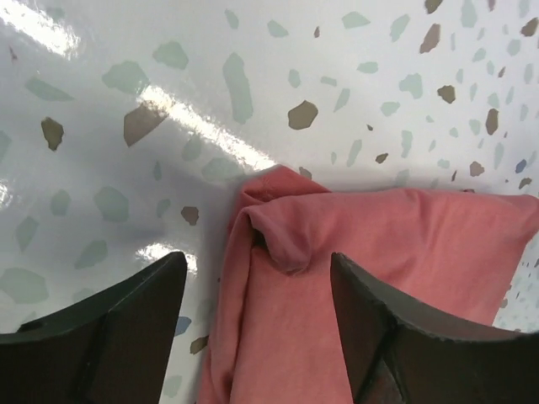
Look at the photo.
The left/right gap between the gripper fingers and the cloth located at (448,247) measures 12.9 centimetres to the right.
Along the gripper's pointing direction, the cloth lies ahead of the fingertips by 4.8 centimetres.
